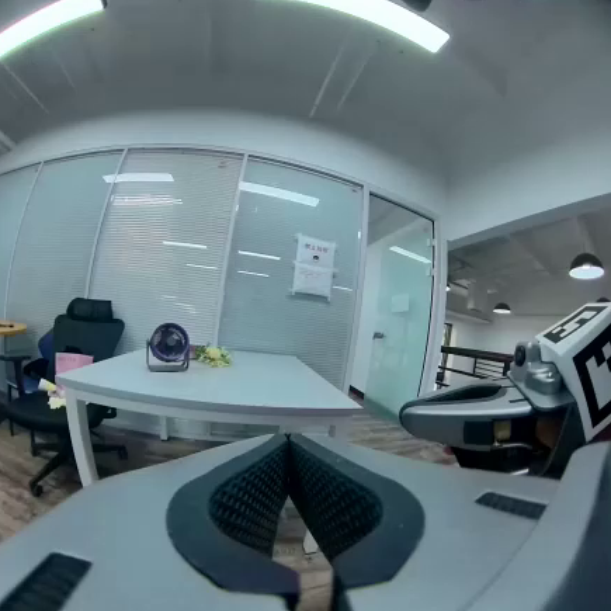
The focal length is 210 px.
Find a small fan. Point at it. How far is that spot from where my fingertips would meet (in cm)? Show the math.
Where the fingertips would meet: at (300, 430), depth ≈ 11.0 cm
Small fan: at (169, 346), depth ≈ 78.6 cm
Ahead = object depth − fingertip depth = 78.6 − 11.0 = 67.6 cm
Right of the fingertips ≈ -47.7 cm
Down from the fingertips ≈ -0.3 cm
Distance = √(ahead² + right² + down²) = √(67.6² + (-47.7)² + (-0.3)²) = 82.7 cm
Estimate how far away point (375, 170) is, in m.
1.748
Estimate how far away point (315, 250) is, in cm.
168.5
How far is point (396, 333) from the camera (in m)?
2.377
